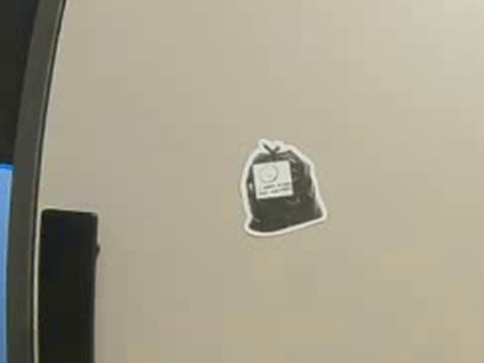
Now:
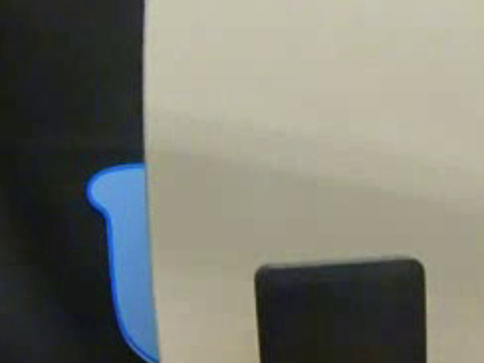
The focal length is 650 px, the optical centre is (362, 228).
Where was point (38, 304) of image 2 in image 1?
out of view
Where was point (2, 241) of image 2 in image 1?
out of view
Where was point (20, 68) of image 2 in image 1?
out of view
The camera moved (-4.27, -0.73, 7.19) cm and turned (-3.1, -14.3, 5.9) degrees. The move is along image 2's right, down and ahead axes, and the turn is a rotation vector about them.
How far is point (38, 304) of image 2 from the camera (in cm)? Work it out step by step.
Same point in image 1: out of view, so can't triangulate
Depth ~ 71.8 cm
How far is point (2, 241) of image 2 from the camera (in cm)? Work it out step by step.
Same point in image 1: out of view, so can't triangulate
Depth ~ 72.0 cm
